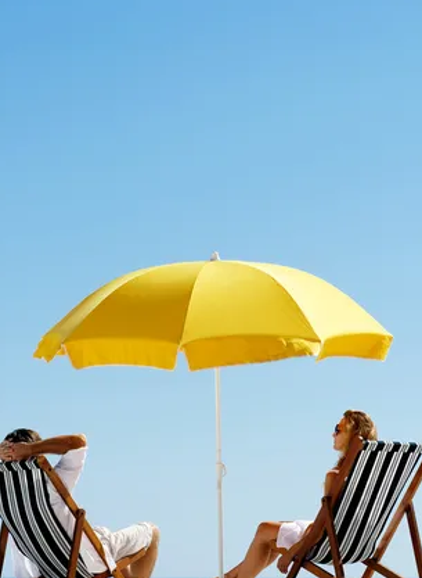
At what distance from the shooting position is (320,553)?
6797 millimetres

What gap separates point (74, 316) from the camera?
6.67m

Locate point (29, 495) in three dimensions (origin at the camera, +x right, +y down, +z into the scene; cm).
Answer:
(-101, 115, 646)

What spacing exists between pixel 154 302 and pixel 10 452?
119 cm

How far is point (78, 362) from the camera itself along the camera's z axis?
6917 mm

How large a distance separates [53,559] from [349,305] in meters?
2.29

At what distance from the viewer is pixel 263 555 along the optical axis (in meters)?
7.32

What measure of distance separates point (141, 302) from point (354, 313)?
1319mm

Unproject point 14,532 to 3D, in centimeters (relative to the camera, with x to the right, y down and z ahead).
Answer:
(-114, 141, 671)

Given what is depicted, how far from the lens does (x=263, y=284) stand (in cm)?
654

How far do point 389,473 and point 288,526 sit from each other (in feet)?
2.59

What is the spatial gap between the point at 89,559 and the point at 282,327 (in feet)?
5.84

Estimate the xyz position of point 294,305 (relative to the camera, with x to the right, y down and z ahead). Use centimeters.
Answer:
(46, 9, 637)

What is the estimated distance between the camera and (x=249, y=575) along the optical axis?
7324mm

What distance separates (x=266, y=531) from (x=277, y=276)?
1698 mm

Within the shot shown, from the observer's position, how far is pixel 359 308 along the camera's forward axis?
23.2 ft

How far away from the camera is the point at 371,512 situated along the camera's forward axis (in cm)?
675

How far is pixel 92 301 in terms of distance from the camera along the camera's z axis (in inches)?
264
